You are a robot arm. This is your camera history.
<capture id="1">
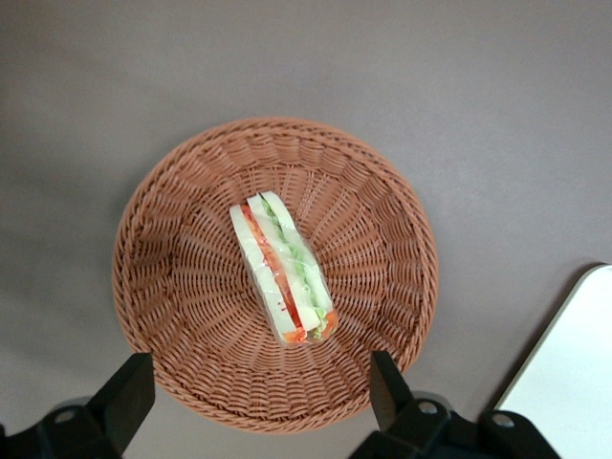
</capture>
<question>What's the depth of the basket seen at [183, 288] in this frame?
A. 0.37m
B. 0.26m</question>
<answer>A.</answer>
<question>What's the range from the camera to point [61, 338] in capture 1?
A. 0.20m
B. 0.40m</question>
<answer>B.</answer>
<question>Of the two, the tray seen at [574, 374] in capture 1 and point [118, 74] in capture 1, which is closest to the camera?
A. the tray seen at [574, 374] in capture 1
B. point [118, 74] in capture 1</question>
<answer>B.</answer>
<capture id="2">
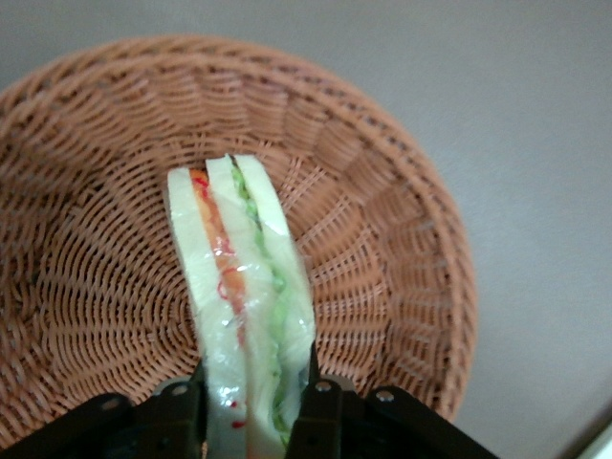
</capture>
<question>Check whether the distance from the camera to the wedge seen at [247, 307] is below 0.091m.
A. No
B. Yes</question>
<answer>A.</answer>
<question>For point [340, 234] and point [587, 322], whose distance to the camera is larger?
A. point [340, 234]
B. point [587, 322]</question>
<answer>B.</answer>
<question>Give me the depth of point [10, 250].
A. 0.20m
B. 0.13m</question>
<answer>A.</answer>
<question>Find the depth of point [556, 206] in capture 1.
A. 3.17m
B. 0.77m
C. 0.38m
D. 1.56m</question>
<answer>C.</answer>
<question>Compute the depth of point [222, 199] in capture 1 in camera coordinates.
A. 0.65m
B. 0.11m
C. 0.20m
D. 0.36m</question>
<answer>D.</answer>
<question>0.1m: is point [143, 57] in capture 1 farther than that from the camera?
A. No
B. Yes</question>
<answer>B.</answer>
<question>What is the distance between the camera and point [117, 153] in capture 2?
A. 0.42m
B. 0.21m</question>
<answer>B.</answer>
